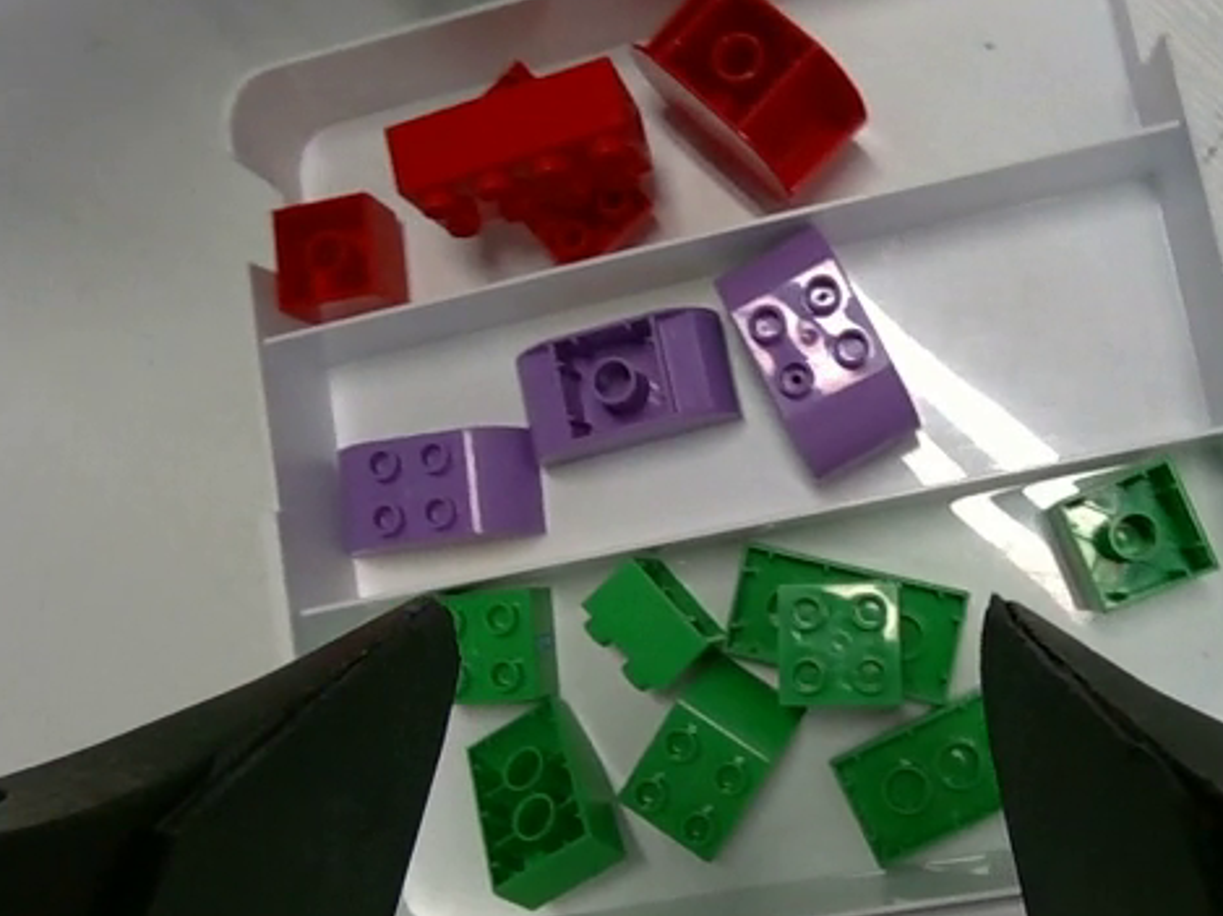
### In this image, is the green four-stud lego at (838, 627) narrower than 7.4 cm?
yes

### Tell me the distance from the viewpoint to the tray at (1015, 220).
30 cm

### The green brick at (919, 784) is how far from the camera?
28 cm

